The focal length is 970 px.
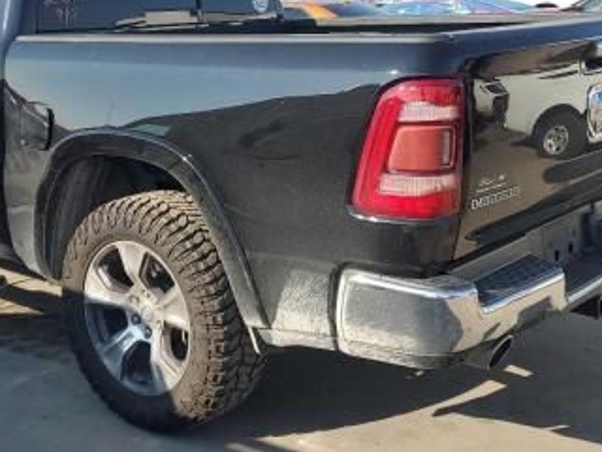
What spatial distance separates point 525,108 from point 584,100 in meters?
0.47

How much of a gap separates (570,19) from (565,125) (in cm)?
45

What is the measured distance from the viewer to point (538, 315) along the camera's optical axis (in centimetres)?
306

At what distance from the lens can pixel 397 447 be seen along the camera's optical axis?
357cm

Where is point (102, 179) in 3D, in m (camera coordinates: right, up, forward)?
(-0.75, 0.17, 3.63)

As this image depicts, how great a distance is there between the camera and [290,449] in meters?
3.53

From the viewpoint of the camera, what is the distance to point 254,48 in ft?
9.85

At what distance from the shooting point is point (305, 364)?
14.1 ft

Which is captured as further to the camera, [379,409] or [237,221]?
[379,409]

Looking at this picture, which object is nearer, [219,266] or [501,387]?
[219,266]

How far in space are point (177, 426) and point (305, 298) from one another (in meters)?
0.84

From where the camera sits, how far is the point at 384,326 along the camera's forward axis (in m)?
2.81

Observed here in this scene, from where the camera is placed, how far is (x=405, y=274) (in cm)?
280

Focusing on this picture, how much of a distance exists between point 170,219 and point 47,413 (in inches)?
40.2

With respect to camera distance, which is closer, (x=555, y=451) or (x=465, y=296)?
(x=465, y=296)

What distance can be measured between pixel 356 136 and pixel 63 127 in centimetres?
127

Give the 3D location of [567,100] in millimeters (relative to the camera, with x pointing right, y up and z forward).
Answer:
(865, 412, 3278)

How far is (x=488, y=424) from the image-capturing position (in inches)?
149

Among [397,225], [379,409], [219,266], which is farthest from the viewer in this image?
[379,409]

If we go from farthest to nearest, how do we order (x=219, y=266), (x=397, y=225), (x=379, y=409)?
(x=379, y=409)
(x=219, y=266)
(x=397, y=225)

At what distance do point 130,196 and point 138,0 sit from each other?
3.76ft

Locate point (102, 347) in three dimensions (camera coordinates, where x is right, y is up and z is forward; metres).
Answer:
(-0.76, -0.46, 3.68)

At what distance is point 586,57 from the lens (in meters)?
3.34
